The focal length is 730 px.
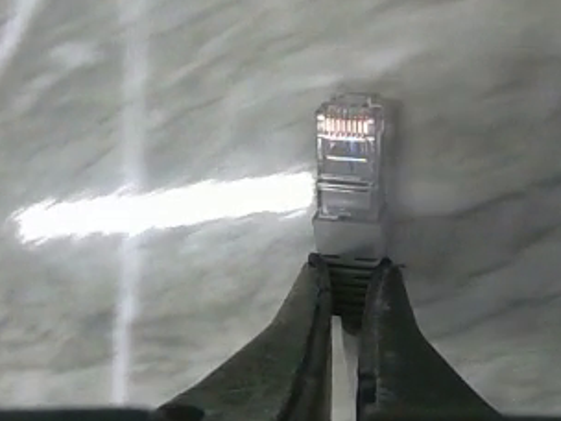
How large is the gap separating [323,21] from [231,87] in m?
0.022

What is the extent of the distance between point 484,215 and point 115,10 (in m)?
0.081

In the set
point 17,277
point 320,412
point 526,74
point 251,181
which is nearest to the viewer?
point 320,412

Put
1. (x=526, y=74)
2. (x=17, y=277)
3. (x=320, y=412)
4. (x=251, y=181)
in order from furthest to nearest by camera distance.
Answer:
(x=17, y=277) → (x=251, y=181) → (x=526, y=74) → (x=320, y=412)

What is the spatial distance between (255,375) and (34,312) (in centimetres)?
10.1

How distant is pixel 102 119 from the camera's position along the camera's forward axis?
151 mm

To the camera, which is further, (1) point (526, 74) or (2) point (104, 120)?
(2) point (104, 120)

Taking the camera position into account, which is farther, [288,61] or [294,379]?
[288,61]

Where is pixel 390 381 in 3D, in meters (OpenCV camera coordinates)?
(0.013, 0.020, 0.085)

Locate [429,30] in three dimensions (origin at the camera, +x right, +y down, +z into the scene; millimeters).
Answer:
(27, -33, 129)

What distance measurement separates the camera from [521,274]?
0.472 ft

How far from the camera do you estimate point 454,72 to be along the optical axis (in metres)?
0.131

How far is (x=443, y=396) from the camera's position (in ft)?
0.264

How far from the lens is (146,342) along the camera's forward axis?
172mm

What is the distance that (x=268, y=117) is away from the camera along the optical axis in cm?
14.3

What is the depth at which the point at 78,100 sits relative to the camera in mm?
151

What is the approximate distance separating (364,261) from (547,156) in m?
0.041

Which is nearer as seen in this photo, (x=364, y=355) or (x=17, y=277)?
(x=364, y=355)

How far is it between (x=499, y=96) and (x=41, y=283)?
109 millimetres

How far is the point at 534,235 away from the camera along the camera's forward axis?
140 mm

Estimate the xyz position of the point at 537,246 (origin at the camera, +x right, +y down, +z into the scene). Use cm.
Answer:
(5.2, 0.7, 14.0)

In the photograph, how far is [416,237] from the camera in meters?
0.146

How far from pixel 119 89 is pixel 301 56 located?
0.123 ft
